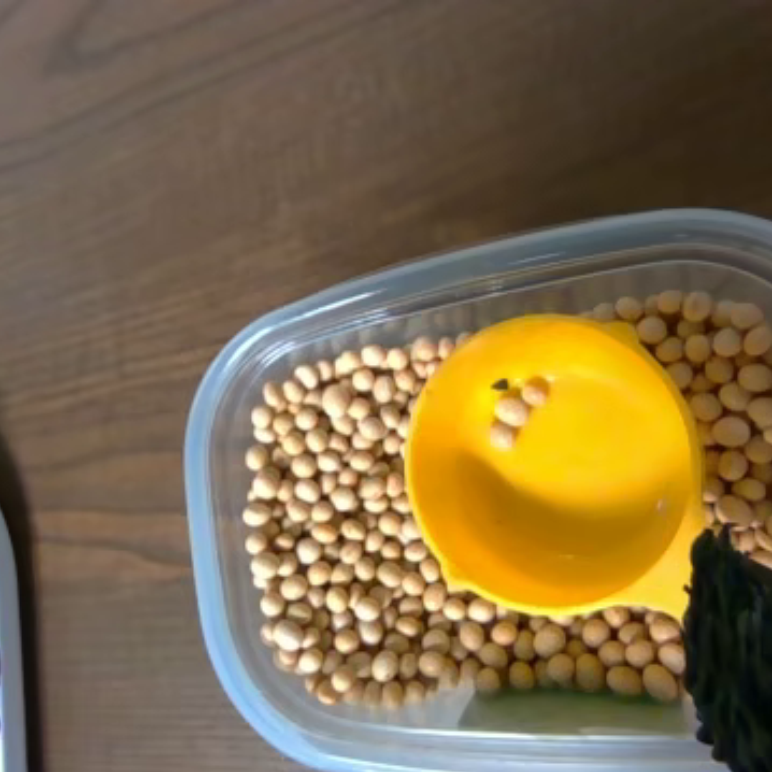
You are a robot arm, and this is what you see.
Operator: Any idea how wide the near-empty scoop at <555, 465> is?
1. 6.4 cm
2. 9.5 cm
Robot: 1. 6.4 cm
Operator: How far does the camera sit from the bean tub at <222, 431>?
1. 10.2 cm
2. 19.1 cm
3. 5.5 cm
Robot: 2. 19.1 cm
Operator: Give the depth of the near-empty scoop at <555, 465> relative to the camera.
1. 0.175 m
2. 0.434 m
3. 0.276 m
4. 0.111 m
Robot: 1. 0.175 m
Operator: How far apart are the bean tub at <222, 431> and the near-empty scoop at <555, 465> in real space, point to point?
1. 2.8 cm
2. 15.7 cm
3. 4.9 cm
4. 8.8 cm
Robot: 4. 8.8 cm
